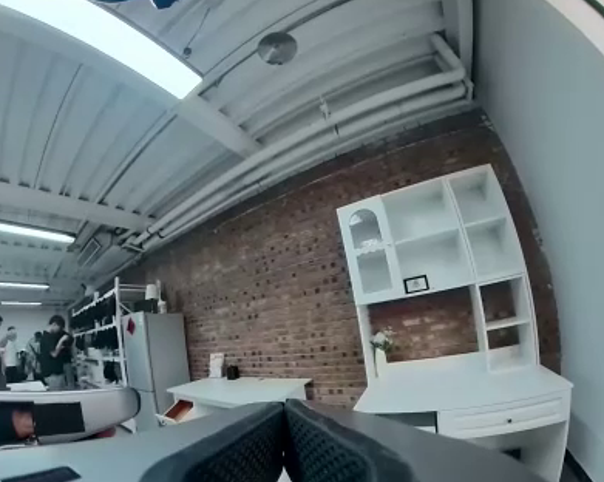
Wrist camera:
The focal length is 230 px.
Input: How much deeper does the spot at pixel (158, 343) sit in the image than the spot at pixel (325, 360)?
[A] 1.3 m
[B] 0.7 m
[C] 0.4 m
Output: [C]
Input: What distance is there between the spot at pixel (158, 343) and the spot at pixel (193, 159)?
[A] 1.9 m
[B] 0.9 m
Output: [A]
Input: At what distance from the camera does the spot at pixel (376, 326) appear?
[A] 1.0 m
[B] 1.5 m
Output: [B]
